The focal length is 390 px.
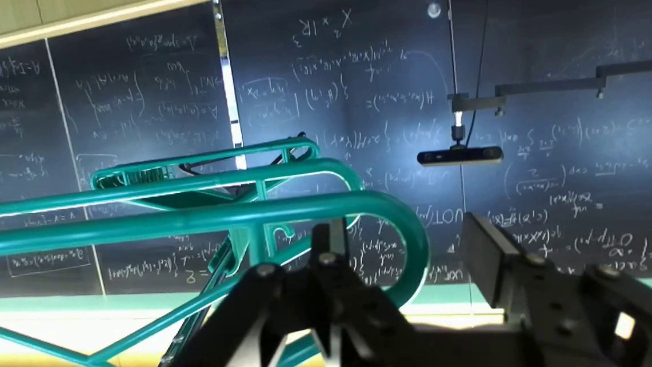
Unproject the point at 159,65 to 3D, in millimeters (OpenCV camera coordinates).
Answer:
(-862, -612, 2040)

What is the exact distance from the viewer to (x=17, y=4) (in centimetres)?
215.2

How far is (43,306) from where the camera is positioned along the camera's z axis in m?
2.473

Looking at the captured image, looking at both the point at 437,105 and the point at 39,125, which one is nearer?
the point at 437,105

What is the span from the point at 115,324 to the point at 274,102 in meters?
1.645

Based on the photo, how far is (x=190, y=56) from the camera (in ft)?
6.542

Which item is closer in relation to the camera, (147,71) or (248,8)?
(248,8)

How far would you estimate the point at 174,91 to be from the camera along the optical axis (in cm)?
204.4

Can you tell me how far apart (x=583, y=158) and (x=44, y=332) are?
3.166 m

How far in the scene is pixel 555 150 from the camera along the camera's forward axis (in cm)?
169.1

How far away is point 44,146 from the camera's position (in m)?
2.279

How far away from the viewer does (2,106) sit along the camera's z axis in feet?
7.543

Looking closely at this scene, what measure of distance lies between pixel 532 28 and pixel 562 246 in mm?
960

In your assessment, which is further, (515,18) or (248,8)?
(248,8)

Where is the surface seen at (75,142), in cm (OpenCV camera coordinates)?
(-141.9, -23.5, 222.9)

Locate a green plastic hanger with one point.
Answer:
(418,245)

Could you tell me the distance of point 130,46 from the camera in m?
2.059

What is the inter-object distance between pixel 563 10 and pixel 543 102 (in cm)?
37.3
